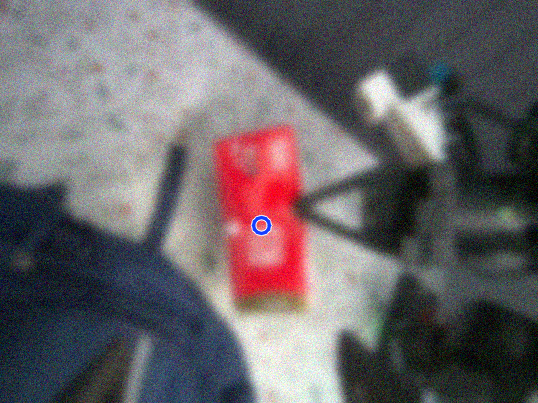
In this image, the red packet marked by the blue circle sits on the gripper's right.
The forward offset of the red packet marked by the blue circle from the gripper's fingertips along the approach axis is 0.145m.
